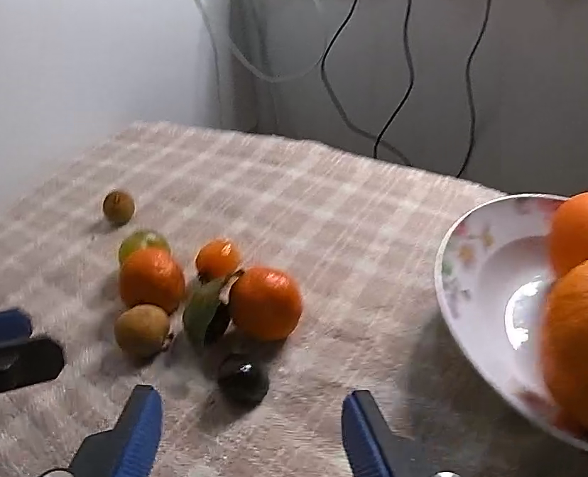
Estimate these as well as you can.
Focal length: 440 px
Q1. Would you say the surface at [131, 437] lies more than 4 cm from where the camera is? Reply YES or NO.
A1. YES.

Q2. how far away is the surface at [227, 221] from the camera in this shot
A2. 31.1 cm.

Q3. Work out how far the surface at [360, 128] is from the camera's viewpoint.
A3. 64.8 cm.

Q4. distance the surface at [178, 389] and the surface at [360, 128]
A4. 53.4 cm.

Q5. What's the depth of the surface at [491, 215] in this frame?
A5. 24.4 cm.

